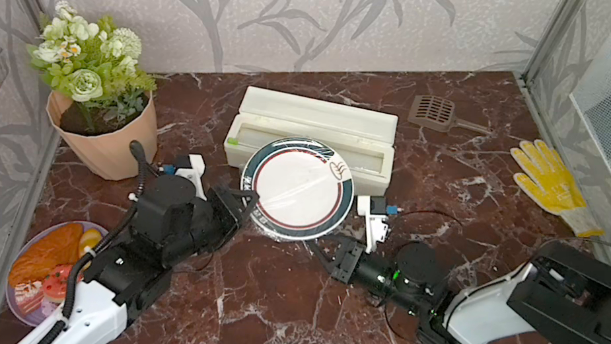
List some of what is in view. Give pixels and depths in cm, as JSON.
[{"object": "yellow rubber glove", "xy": [543, 187], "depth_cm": 101.6}, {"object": "brown slotted spatula", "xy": [434, 112], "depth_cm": 112.7}]
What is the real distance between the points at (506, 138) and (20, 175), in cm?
109.6
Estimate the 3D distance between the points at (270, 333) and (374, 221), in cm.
27.4
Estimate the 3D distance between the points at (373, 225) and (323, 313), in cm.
21.1
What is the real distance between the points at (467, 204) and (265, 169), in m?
0.463
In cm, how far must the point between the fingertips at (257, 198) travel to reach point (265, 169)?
5.6
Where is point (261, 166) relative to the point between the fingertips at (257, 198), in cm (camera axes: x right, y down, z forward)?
0.5, -4.8, 3.3
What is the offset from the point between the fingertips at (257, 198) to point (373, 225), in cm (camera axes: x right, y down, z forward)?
18.4, 4.1, -0.5
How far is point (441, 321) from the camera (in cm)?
66.4
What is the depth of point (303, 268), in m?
0.914
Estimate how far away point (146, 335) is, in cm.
84.0
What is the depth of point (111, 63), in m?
0.856
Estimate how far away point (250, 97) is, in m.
1.083
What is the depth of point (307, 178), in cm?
79.6
